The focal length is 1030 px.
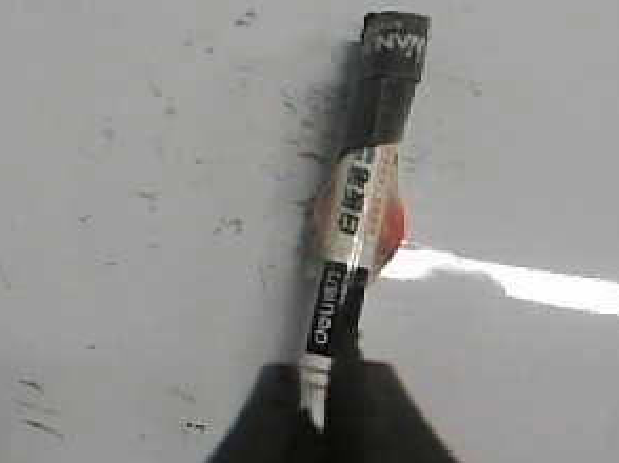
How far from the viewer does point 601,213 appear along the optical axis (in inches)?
13.53

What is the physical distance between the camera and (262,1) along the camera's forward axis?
343mm

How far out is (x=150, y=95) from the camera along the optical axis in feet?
1.113

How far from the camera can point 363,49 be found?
1.039ft

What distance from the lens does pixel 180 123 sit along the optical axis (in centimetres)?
33.9

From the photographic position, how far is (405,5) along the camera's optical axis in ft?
1.131

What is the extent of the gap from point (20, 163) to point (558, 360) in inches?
7.39

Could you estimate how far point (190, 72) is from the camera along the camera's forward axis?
0.340m

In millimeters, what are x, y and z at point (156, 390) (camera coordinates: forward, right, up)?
(337, -49, -51)

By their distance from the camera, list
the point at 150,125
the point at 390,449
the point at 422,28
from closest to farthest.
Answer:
the point at 390,449 → the point at 422,28 → the point at 150,125

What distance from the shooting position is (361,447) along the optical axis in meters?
0.105

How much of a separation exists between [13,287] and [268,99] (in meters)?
0.102

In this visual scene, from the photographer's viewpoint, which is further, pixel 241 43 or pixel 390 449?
pixel 241 43

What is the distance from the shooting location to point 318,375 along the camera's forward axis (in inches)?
12.30

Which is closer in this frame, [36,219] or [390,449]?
[390,449]

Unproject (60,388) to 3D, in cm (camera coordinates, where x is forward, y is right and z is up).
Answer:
(33.7, -8.0, -5.0)

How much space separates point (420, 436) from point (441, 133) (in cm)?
24.6

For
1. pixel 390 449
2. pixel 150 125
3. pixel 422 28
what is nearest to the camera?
pixel 390 449

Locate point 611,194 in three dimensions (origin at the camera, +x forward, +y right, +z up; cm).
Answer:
(34.4, 10.1, 1.2)

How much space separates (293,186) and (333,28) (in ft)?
0.180

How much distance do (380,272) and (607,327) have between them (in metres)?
0.082

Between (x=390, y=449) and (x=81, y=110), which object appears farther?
(x=81, y=110)

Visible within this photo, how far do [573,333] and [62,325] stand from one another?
0.549 feet
